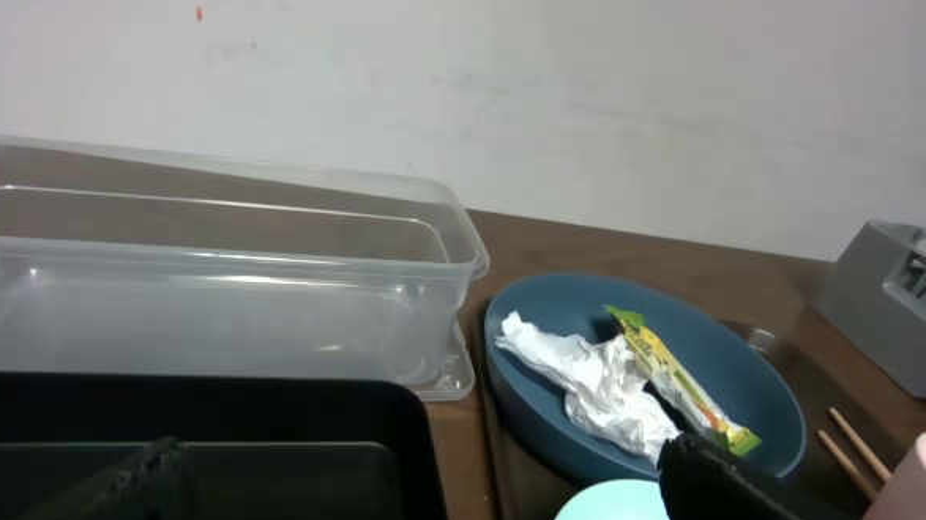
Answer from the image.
> Moving the white tissue away from the photo's centre by pulling: which side is the puller on, left or right?
right
> To get the white tissue centred in the shot as soon as possible, should the camera turn right or left?
right
> If this photo were mirrored side-to-side, on which side of centre would the black tray located at 317,473 be: left or right?
right
> If the image centre were the origin and the x-axis pointed right, would the black tray located at 317,473's x value be positive or negative?
negative
